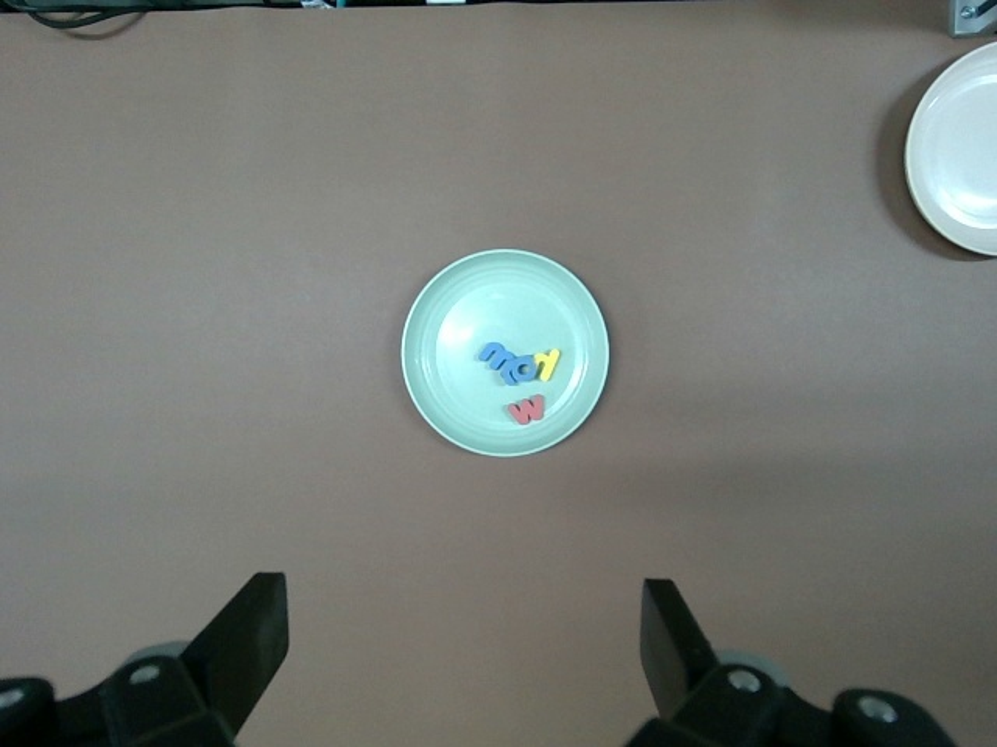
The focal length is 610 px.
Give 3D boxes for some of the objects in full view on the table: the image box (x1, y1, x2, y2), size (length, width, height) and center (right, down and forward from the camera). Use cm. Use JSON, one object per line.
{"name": "mint green plate", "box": [402, 249, 609, 458], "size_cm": [19.6, 19.6, 2.1], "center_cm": [0.6, -2.0, 59.8]}

